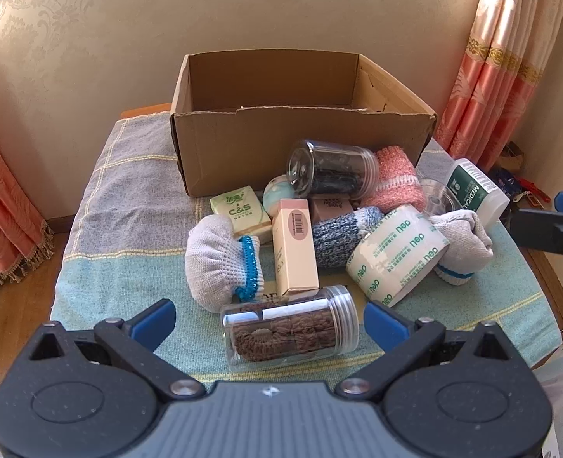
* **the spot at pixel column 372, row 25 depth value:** 61.1 centimetres
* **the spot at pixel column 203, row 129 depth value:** 25.1 centimetres
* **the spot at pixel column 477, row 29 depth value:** 55.4 centimetres
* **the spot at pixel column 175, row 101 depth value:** 25.2 centimetres
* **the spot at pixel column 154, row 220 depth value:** 29.4 centimetres
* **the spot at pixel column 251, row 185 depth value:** 32.0 centimetres
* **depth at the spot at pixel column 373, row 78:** 39.9 centimetres
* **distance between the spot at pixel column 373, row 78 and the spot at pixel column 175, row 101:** 31.1 centimetres
